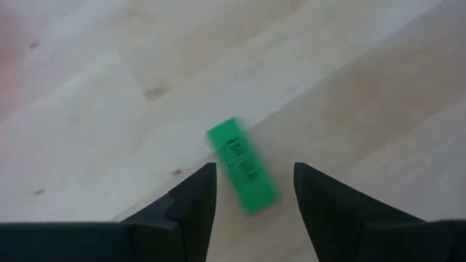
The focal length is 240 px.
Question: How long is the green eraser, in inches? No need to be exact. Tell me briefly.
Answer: Approximately 2 in.

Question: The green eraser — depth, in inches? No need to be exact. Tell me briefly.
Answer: That's 5 in.

